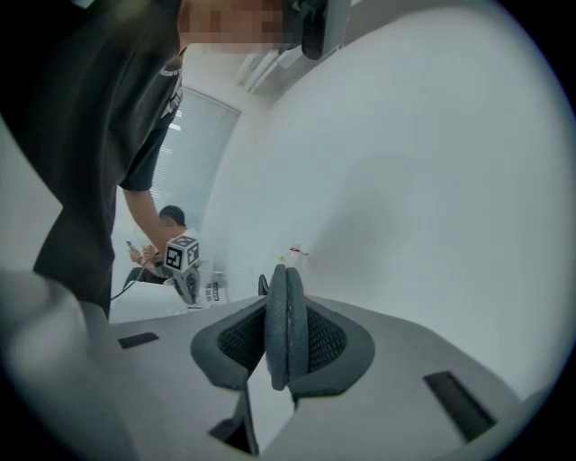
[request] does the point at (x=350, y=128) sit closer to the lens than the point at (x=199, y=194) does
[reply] Yes
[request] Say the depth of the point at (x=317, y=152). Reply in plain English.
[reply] The distance from the camera to the point at (x=317, y=152) comes out to 0.539 m.
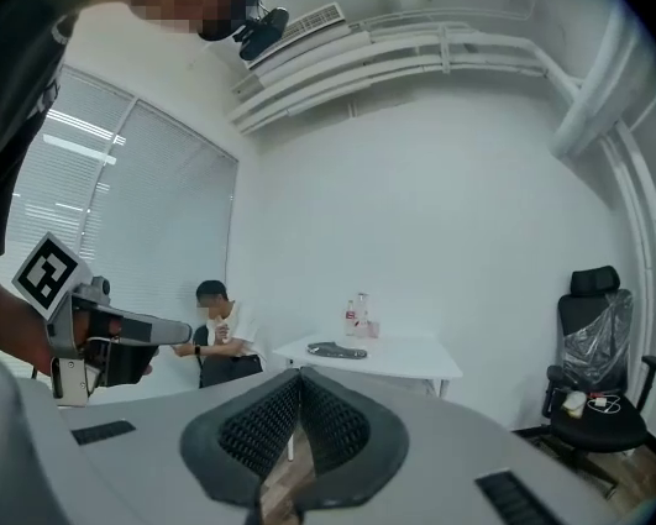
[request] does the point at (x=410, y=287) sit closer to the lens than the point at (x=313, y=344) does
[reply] No
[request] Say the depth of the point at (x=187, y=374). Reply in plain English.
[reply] The distance from the camera to the point at (x=187, y=374) comes out to 1.053 m.
